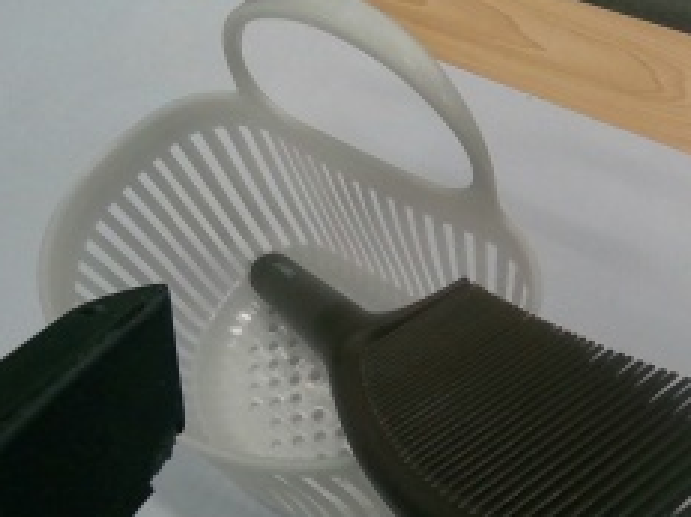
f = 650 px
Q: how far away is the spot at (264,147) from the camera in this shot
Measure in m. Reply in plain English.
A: In this image, the depth of the spot at (264,147) is roughly 0.228 meters.
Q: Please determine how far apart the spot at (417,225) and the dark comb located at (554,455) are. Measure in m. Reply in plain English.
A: Between the spot at (417,225) and the dark comb located at (554,455), the distance is 0.101 meters.
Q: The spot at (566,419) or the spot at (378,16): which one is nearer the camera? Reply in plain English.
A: Between the spot at (566,419) and the spot at (378,16), the one more in the foreground is the spot at (566,419).
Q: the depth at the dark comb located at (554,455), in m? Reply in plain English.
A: From where the picture was taken, the dark comb located at (554,455) is about 0.102 meters away.
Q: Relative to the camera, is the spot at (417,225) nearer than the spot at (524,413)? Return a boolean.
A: False
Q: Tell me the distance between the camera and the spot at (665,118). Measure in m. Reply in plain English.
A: The depth of the spot at (665,118) is 0.308 meters.
